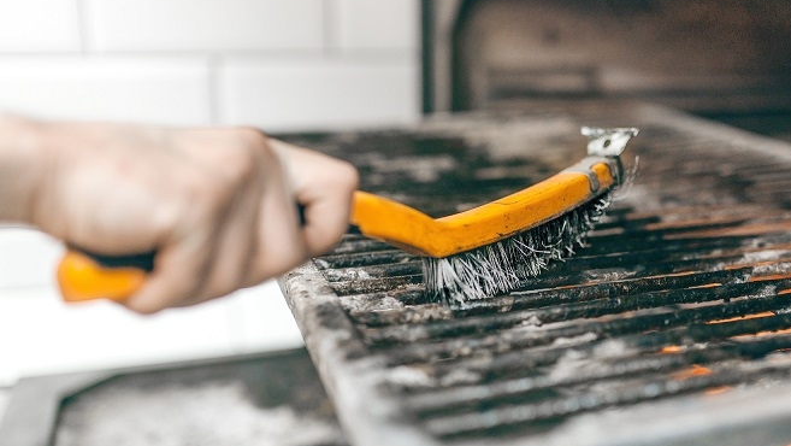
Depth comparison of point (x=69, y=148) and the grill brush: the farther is the grill brush.
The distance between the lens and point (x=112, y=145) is 16.9 inches.
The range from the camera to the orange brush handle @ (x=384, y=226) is 19.8 inches.
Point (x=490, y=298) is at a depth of 21.9 inches.
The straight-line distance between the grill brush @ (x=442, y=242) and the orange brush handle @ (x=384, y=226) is 1.6 inches.
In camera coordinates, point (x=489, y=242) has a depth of 21.9 inches.
